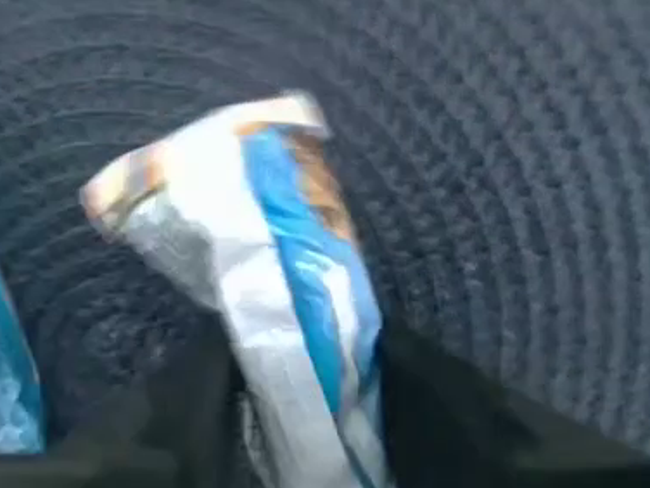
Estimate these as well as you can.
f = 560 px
(1) Say the depth of pixel (184, 210). Give it in m. Round it.
Solution: Close to 0.08m.
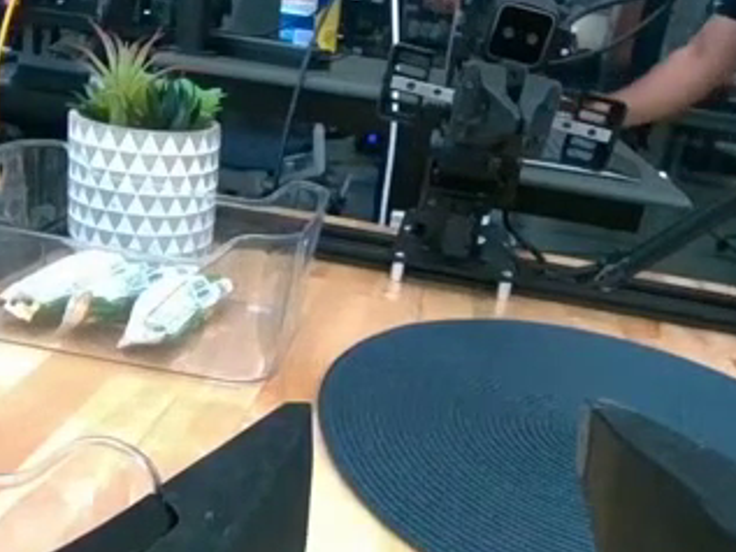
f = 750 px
(2) Say the depth of pixel (653, 439). Give it in m. Round it.
Solution: Close to 0.09m.
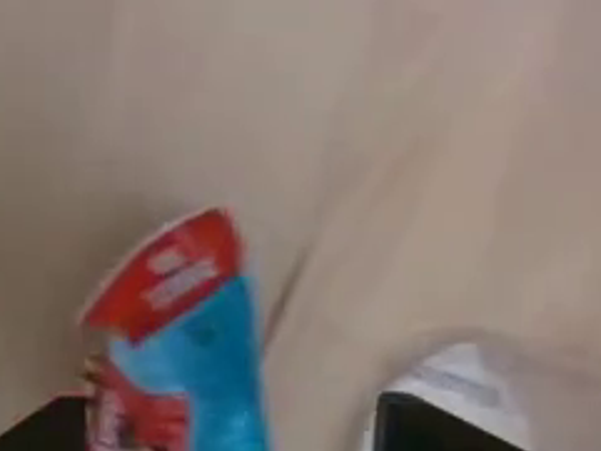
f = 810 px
(3) Say the depth of pixel (397, 342). Give it in m. Round it.
Solution: Close to 0.18m.
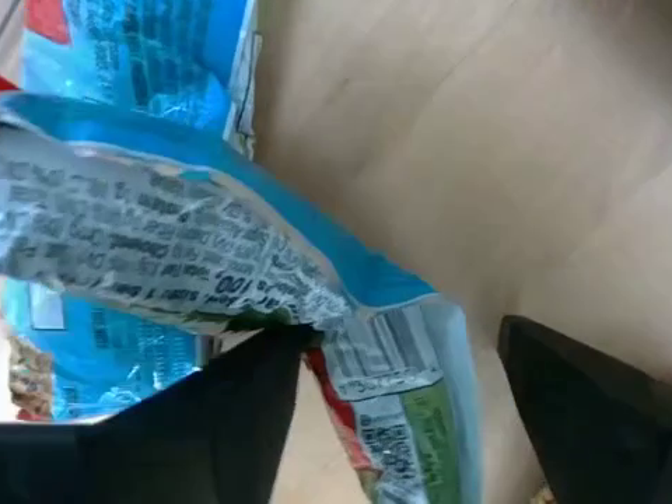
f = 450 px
(4) Say the depth of pixel (506, 325). Give it in m. Round it.
Solution: Close to 0.10m.
